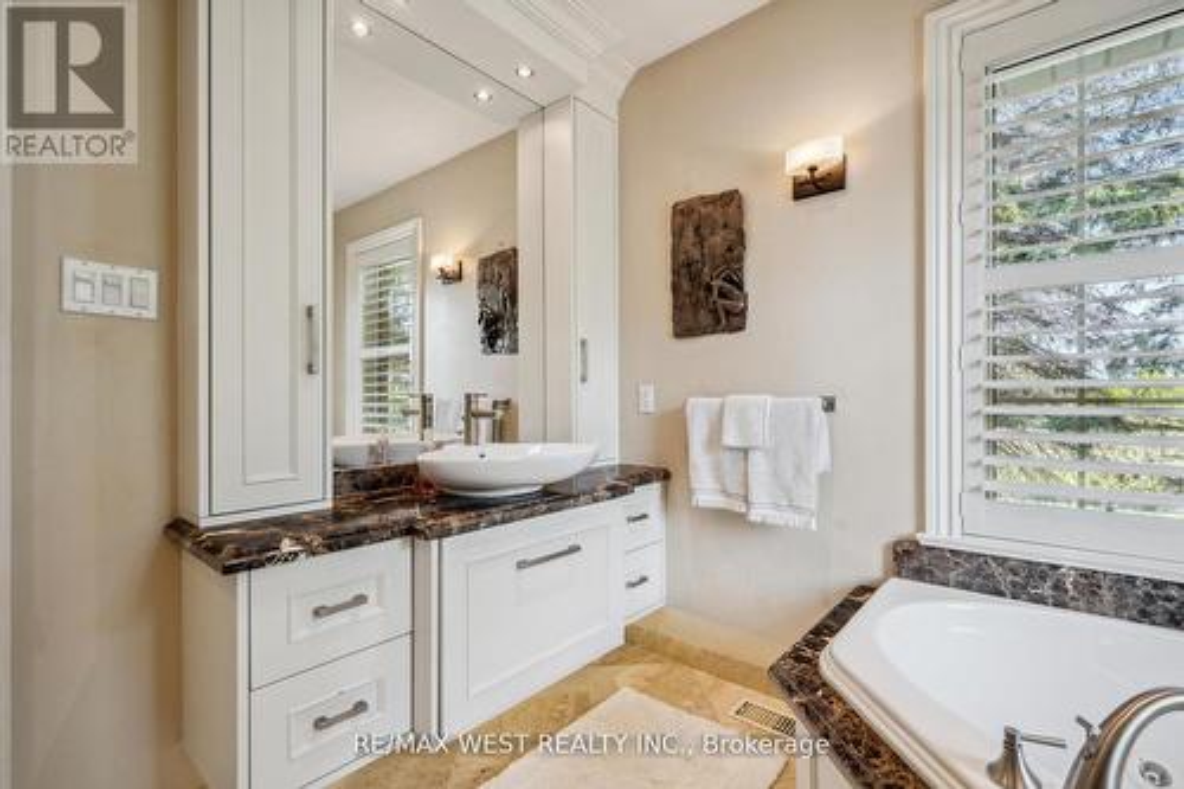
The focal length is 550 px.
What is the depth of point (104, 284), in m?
1.317
